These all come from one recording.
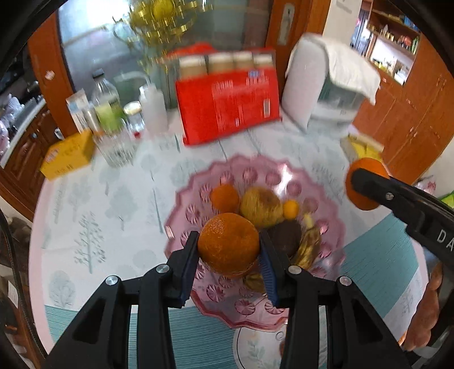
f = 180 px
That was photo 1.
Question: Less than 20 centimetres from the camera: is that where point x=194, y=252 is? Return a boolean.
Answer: True

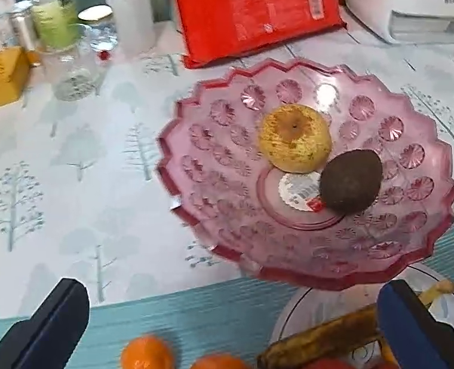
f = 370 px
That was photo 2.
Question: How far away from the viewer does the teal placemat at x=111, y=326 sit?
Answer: 28.5 centimetres

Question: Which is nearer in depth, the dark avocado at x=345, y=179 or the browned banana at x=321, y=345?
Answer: The browned banana

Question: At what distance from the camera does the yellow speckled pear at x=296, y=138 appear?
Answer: 34.0 centimetres

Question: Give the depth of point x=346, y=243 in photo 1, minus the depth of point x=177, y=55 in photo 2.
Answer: -25.3 centimetres

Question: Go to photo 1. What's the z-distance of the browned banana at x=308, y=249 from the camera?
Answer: 22.1 centimetres

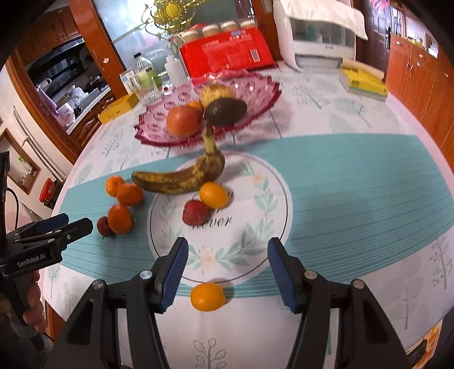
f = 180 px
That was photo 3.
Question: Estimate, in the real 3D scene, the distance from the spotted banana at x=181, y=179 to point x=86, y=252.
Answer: 24.5 centimetres

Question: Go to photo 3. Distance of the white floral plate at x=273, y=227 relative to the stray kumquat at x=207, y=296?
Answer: 10.7 centimetres

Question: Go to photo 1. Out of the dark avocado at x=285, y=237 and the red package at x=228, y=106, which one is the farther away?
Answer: The red package

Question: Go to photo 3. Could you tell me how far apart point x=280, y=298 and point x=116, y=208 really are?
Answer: 24.5 centimetres

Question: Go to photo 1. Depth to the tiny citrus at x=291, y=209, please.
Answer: 27.6 centimetres

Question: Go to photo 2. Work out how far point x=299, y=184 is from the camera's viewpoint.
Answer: 37.3 centimetres

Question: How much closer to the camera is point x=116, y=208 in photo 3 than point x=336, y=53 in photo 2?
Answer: 32.8 centimetres

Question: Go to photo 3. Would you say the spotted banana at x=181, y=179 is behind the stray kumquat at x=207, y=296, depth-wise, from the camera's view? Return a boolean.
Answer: True

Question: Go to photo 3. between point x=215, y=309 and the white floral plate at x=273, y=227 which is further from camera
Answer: The white floral plate at x=273, y=227

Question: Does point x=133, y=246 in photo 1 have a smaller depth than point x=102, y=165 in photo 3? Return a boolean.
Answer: True

